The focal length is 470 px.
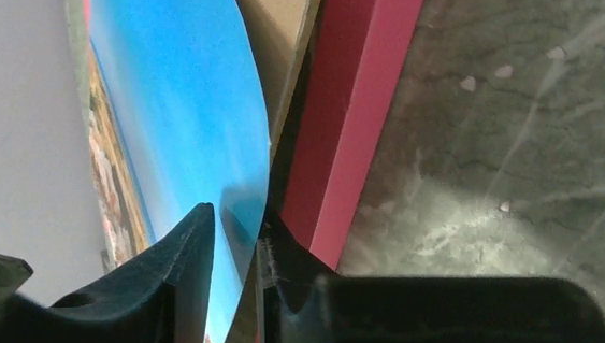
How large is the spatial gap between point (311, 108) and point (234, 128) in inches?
1.13

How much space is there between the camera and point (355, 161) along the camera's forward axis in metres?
0.171

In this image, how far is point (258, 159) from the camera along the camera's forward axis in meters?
0.156

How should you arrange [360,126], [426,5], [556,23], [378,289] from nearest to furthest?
[378,289]
[556,23]
[426,5]
[360,126]

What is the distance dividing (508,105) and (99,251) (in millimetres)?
699

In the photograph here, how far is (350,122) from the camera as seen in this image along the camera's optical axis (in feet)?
0.519

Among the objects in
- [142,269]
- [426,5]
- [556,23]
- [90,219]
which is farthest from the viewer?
[90,219]

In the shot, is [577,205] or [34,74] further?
[34,74]

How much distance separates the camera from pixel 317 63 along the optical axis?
0.162 m

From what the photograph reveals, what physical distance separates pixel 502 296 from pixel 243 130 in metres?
0.135

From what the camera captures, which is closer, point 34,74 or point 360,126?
point 360,126

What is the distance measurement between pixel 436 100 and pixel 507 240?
45 mm

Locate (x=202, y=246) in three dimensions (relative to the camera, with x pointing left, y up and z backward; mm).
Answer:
(25, -19, -117)

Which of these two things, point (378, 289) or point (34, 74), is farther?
point (34, 74)

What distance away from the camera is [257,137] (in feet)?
0.511

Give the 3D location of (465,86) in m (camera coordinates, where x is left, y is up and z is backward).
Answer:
(-0.046, 0.024, -0.136)

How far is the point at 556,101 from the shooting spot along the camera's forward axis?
11.8 centimetres

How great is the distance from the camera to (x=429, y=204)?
15.8 cm

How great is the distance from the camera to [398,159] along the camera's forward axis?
0.537 feet

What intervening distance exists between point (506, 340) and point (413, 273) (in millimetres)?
142

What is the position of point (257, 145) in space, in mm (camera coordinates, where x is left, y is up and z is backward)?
(16, 9, -156)

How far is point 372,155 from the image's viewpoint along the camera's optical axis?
0.564 ft

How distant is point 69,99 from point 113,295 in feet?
2.050
